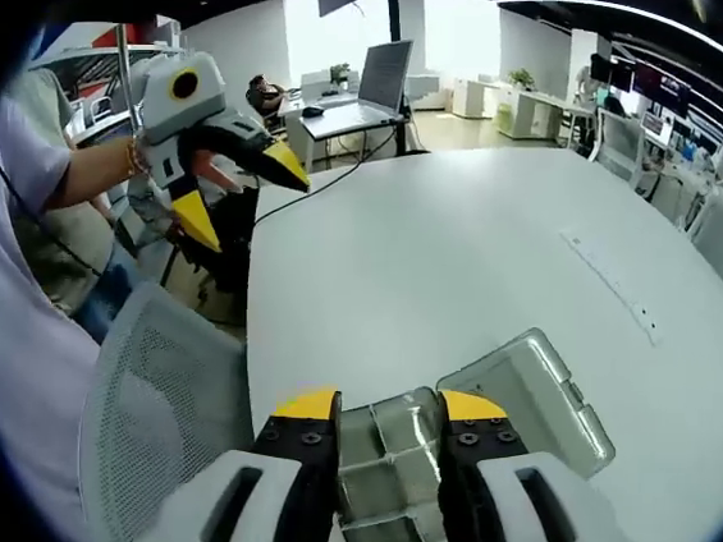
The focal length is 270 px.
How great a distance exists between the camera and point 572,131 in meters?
2.403

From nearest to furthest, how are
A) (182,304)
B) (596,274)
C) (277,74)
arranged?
(182,304) < (596,274) < (277,74)

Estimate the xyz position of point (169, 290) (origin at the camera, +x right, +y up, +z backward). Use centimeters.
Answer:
(-130.6, -13.0, -148.9)

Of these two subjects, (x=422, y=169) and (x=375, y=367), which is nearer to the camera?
(x=375, y=367)

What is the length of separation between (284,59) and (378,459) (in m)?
4.267

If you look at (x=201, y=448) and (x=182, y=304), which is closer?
(x=201, y=448)

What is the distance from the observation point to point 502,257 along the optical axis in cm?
39.8

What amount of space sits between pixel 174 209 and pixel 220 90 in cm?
10.0

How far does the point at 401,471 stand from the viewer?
205mm

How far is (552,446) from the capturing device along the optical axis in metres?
0.148

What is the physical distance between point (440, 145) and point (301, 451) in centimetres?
334.6

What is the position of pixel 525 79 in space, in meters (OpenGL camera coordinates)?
(2.432, 2.951, -2.761)

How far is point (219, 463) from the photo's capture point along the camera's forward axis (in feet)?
0.167

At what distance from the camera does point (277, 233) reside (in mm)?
506

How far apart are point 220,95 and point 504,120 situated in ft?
13.835

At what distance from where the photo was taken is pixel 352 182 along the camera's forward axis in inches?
24.97

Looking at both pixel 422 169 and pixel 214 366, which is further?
pixel 422 169

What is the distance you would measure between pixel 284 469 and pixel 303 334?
0.949 feet

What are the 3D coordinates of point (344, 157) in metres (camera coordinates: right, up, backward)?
(-0.175, 1.121, -2.509)

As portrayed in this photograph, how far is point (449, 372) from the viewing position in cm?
27.6

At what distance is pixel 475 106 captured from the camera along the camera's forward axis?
3629 mm

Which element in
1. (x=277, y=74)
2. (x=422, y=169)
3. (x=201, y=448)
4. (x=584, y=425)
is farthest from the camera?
(x=277, y=74)

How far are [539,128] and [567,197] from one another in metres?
3.813
